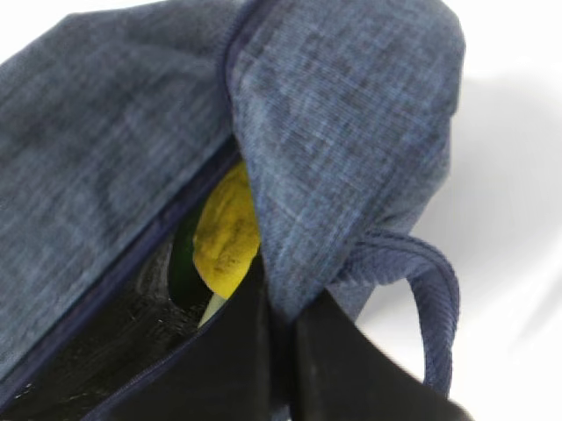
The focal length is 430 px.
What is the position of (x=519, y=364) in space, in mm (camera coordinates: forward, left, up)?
(253, -137, -99)

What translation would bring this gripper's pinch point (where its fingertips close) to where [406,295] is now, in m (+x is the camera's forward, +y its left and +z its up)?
(0.162, -0.082, -0.041)

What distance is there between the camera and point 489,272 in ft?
0.852

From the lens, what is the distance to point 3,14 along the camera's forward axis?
0.476 meters

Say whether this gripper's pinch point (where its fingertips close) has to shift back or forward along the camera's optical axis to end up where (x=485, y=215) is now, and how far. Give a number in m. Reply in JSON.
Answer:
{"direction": "forward", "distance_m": 0.139}

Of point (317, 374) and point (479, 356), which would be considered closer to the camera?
point (317, 374)

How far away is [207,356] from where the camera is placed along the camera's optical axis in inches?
2.83

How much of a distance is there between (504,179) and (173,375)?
0.243 metres

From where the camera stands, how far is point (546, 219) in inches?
9.66

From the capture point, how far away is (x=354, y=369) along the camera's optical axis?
0.223 ft

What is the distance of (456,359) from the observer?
269 mm

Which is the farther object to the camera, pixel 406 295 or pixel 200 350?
pixel 406 295

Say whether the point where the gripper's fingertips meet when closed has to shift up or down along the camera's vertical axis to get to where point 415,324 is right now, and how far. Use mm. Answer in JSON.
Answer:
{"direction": "down", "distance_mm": 59}

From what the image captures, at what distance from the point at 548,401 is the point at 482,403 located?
36 mm

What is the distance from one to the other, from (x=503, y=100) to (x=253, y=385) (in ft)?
0.814

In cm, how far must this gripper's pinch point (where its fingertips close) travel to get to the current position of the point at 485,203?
18.7

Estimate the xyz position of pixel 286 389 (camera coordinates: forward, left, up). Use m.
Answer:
(0.099, -0.001, -0.045)

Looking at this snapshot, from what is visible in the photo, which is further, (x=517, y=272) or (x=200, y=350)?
(x=517, y=272)

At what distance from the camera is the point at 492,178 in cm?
25.9

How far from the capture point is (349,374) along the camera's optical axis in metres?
0.067

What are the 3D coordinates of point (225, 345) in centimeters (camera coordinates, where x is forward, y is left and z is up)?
(7.5, 1.0, -2.6)

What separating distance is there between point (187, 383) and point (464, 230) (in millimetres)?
238

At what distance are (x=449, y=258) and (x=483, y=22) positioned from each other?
0.145 metres

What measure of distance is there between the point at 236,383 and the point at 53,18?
48.2 centimetres

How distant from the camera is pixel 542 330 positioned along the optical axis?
24.7 cm
